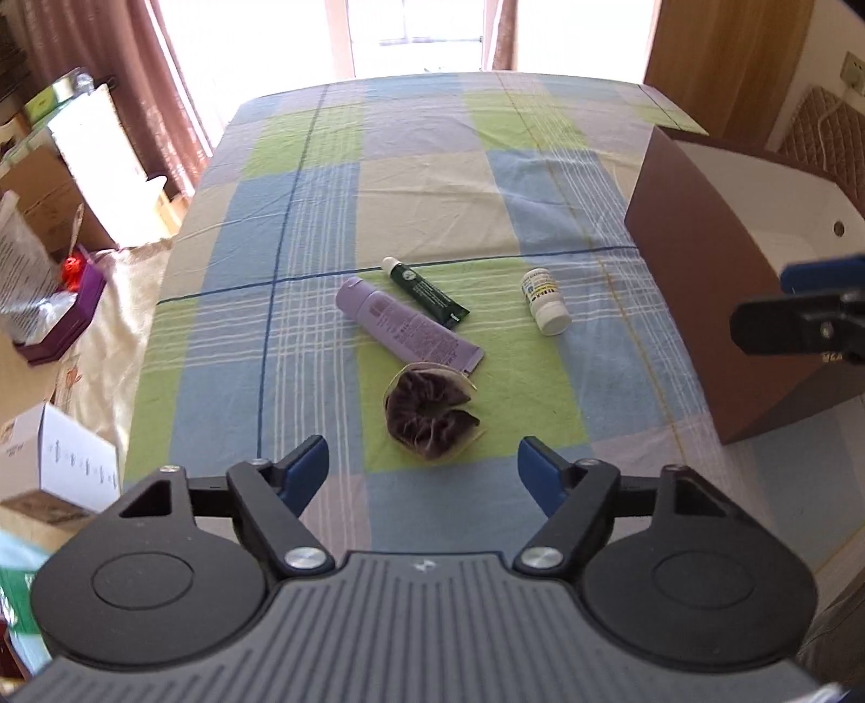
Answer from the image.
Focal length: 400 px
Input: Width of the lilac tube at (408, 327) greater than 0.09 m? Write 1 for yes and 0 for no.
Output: 0
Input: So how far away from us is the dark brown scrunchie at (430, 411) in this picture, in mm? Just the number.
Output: 234
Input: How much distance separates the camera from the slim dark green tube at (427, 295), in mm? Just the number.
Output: 309
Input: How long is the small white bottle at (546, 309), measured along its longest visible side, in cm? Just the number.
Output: 5.4
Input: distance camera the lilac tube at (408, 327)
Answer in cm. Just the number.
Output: 28.1
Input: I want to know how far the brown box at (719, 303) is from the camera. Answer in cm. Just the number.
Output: 23.5
